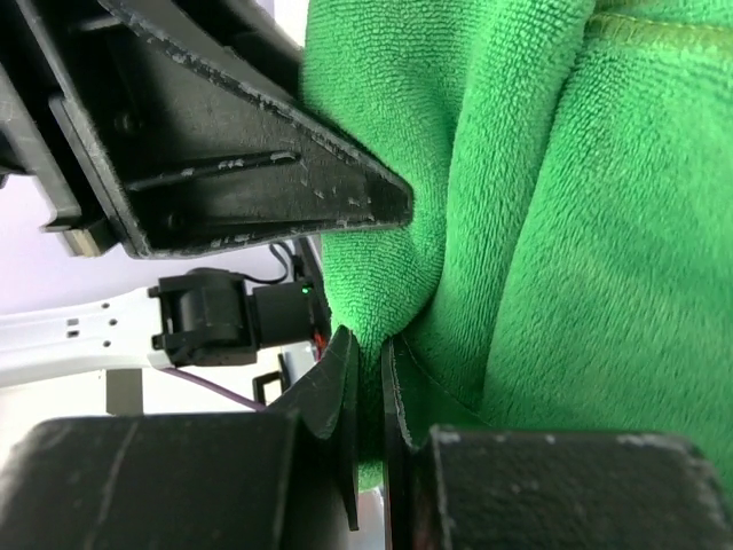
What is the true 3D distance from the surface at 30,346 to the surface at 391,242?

It comes to 37.5 cm.

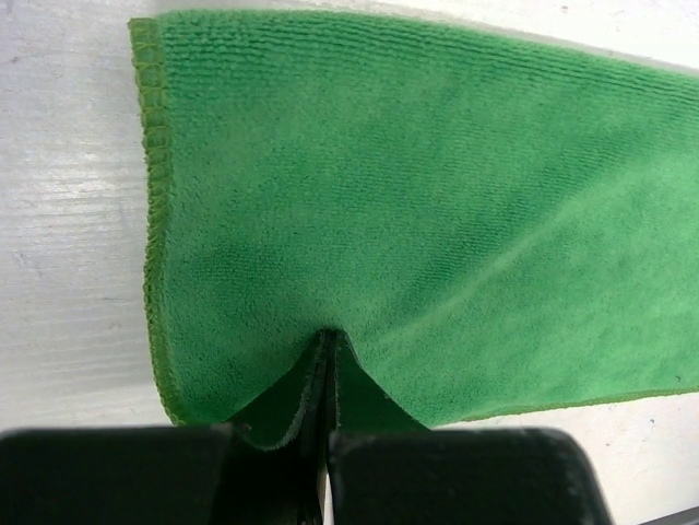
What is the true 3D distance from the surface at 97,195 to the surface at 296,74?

It comes to 6.0 cm.

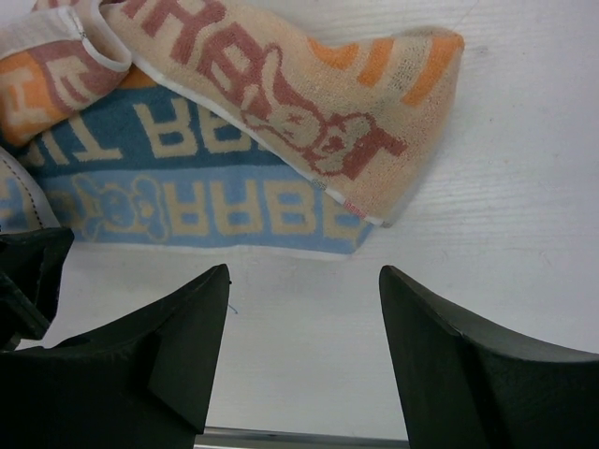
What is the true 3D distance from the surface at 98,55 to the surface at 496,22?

It comes to 22.2 cm.

